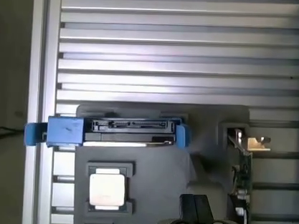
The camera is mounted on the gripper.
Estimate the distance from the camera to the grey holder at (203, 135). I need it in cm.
35.0 centimeters

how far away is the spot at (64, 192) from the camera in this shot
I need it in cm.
37.4 centimeters

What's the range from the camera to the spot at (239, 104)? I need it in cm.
35.2 centimeters

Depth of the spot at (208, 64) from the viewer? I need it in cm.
35.5 centimeters

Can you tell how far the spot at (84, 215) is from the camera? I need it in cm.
36.0 centimeters

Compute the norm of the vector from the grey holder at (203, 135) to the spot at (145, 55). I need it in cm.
12.7 centimeters

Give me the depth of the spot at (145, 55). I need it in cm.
36.4 centimeters

